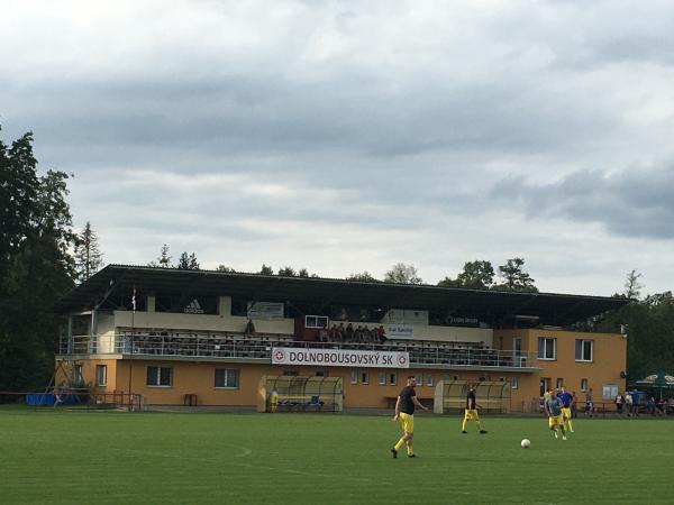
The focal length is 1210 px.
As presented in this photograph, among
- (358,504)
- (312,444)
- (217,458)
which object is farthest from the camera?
(312,444)

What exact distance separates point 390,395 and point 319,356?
243 inches

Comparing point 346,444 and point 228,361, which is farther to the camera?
point 228,361

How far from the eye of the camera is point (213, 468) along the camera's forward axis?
76.2 feet

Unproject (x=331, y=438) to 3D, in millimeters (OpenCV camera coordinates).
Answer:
(-149, 5479, 35688)

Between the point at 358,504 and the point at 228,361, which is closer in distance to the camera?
the point at 358,504

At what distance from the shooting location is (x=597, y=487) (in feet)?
70.6

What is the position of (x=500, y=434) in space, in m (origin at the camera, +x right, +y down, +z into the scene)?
(5.56, 6.20, 41.16)

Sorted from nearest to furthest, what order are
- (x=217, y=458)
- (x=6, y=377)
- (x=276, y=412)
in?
(x=217, y=458)
(x=276, y=412)
(x=6, y=377)

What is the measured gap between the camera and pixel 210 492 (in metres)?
19.2

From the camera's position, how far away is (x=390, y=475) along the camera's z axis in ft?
74.8

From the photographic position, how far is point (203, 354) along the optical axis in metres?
72.0

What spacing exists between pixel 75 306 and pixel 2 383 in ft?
23.2

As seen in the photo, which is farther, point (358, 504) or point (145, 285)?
point (145, 285)

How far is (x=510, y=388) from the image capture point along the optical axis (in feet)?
240

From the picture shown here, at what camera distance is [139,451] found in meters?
27.5

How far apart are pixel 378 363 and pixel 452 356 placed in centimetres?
619

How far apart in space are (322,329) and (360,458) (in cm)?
5066

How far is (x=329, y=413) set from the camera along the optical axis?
6369 cm

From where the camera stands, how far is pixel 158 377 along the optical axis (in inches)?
2803

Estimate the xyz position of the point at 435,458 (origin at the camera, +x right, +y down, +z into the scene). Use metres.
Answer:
(2.24, 4.71, 27.64)

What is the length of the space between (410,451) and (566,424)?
23.3 m

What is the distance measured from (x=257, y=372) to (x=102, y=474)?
5228 cm
